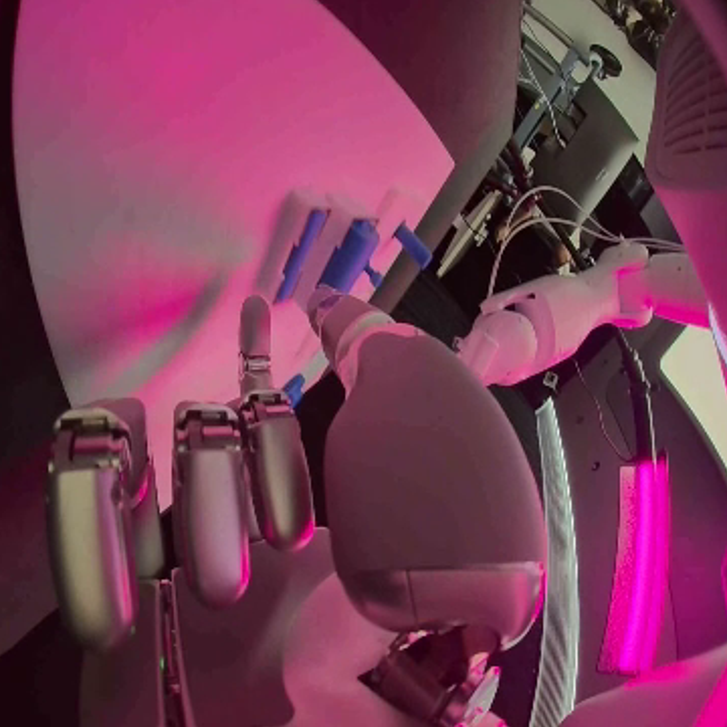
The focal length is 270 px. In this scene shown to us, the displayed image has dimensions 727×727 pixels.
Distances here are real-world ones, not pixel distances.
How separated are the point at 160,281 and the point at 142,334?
0.075 feet

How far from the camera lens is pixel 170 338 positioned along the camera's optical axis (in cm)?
10.7

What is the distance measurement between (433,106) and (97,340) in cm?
24.2

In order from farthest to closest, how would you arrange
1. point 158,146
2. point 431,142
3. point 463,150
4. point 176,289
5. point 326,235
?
1. point 463,150
2. point 431,142
3. point 326,235
4. point 176,289
5. point 158,146

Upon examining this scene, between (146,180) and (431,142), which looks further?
(431,142)

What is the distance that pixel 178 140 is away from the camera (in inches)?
2.29

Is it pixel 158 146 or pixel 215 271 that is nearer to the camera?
pixel 158 146

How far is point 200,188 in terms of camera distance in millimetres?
76

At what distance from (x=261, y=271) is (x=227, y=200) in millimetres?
51

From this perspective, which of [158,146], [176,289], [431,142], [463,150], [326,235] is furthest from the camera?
[463,150]

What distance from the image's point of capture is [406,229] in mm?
265

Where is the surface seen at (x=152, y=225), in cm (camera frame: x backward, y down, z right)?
(-6.7, -3.8, -6.7)

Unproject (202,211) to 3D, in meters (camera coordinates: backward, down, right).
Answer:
(-0.083, -0.046, -0.057)

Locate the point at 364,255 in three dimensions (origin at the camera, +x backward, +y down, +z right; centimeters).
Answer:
(-16.2, -5.3, 0.2)

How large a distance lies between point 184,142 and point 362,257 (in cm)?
11.5

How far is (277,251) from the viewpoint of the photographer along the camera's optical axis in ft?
0.458

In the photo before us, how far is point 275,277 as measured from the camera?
15.4 cm

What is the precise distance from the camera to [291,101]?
8.3 cm

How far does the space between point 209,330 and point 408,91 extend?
167 millimetres

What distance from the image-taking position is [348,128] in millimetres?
120

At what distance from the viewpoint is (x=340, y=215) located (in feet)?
0.461

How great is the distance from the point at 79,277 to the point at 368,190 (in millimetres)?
174

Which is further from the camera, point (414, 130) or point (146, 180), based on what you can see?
point (414, 130)
